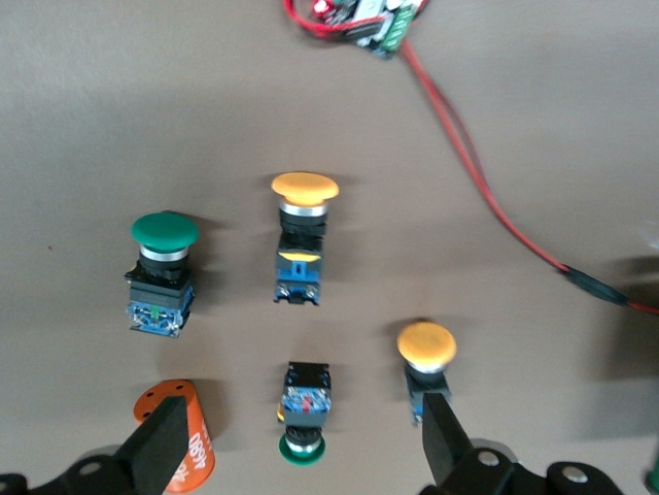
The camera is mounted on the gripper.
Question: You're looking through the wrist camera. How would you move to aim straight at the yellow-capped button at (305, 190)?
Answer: 0.5 cm to the left, then 9.1 cm up.

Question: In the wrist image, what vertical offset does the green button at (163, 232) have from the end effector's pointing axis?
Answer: 6.7 cm up.

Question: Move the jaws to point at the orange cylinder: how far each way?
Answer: 9.8 cm to the left, then 12.2 cm down.

